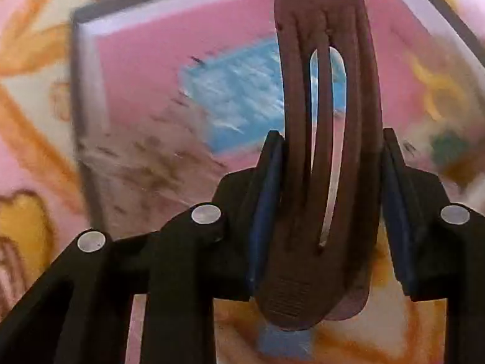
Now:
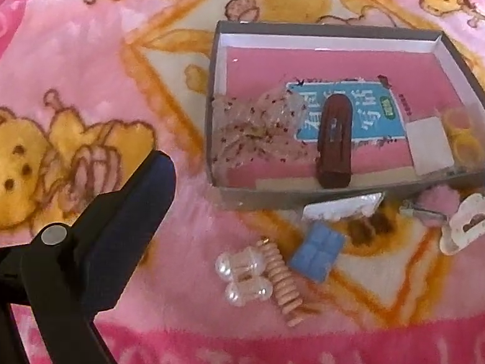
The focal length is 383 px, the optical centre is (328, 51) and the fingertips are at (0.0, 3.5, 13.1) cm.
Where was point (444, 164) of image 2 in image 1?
[422, 130]
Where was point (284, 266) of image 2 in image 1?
[254, 358]
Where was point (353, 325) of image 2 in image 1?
out of view
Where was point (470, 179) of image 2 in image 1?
[466, 151]
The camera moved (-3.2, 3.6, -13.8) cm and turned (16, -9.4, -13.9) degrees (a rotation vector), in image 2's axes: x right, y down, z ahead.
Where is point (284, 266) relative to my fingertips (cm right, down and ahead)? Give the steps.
Same point in image 1: (254, 358)
Lens distortion: too large to triangulate
Depth by eye ≈ 25.7 cm
Right of the camera ≈ -3.4 cm
Down from the camera ≈ 16.4 cm
From the fingertips = (right, down, depth) − fingertips = (-3.4, 16.4, 25.7) − (0.0, 3.5, 13.1) = (-3.4, 12.9, 12.6) cm
Would the fingertips close on that exact spot? no
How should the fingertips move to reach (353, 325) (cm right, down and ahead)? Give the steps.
Same point in image 1: out of view, so can't triangulate
Depth by eye ≈ 23.6 cm
Right of the camera ≈ 1.9 cm
Down from the camera ≈ 20.9 cm
From the fingertips = (right, down, depth) − fingertips = (1.9, 20.9, 23.6) − (0.0, 3.5, 13.1) = (1.9, 17.4, 10.5) cm
Would the fingertips close on that exact spot? no
